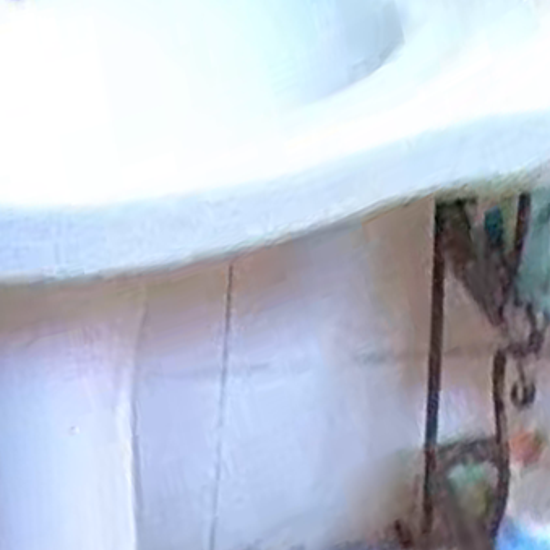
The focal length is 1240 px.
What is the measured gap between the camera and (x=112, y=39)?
86.8 cm

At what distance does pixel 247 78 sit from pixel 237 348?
233 mm

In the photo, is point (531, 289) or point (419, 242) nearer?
point (531, 289)

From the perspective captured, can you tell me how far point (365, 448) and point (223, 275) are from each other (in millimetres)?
269

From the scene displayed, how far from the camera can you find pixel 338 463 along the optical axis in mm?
1155

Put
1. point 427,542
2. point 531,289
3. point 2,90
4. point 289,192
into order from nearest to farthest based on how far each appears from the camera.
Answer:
point 289,192 → point 531,289 → point 2,90 → point 427,542

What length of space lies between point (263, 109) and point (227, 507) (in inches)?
15.16

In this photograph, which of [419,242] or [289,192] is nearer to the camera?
[289,192]

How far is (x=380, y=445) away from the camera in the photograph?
3.783 feet

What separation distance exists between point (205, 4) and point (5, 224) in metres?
0.433

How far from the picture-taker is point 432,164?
559mm

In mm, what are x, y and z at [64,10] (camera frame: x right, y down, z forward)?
(-137, -172, 808)

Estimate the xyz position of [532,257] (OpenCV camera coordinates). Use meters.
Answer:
(0.162, -0.011, 0.788)

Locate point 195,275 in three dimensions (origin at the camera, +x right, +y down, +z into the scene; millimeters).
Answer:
(-62, 0, 960)

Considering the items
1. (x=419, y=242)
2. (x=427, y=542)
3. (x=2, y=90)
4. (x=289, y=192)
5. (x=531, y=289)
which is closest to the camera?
(x=289, y=192)

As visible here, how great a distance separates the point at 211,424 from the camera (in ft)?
3.600

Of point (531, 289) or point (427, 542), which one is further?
point (427, 542)

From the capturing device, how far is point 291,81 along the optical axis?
3.205ft

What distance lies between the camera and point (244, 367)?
1.064 m

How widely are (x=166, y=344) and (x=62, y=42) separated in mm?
283

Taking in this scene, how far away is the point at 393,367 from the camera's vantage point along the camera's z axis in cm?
110.4

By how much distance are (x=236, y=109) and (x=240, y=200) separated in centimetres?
50.7

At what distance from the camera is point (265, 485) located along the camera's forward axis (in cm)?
115.3
